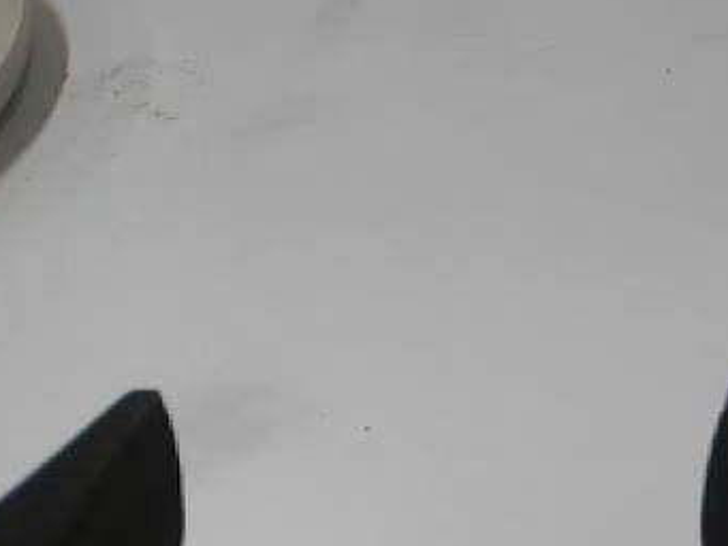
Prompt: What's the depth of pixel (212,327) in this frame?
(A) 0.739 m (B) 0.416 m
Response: (B) 0.416 m

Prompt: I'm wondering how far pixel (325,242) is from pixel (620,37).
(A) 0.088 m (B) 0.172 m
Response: (B) 0.172 m

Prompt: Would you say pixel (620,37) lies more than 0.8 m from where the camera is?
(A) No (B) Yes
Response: (A) No

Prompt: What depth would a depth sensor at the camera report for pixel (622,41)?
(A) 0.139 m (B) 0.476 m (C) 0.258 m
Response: (B) 0.476 m

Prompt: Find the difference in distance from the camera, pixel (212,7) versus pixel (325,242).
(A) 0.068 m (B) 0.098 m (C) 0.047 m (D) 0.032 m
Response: (B) 0.098 m

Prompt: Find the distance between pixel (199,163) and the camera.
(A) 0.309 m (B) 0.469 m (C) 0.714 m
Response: (B) 0.469 m

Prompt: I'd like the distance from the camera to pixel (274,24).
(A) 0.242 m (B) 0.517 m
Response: (B) 0.517 m

